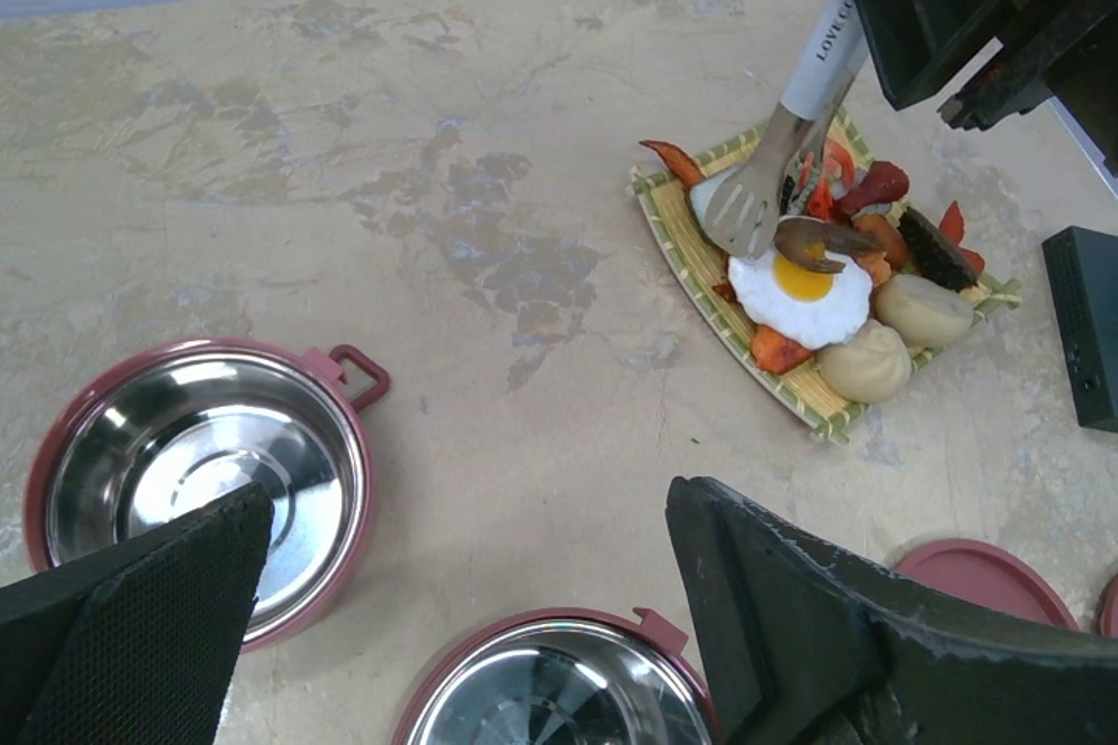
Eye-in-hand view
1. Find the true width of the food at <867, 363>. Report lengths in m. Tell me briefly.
To grasp the food at <867, 363>, the gripper must open about 0.051 metres.
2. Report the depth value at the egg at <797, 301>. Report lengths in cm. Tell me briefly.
In camera coordinates, the egg at <797, 301> has a depth of 41.3 centimetres.
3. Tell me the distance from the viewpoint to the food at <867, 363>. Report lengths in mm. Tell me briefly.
The food at <867, 363> appears at a camera distance of 411 millimetres.
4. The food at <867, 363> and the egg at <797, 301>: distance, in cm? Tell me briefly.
The distance separating the food at <867, 363> and the egg at <797, 301> is roughly 5.8 centimetres.
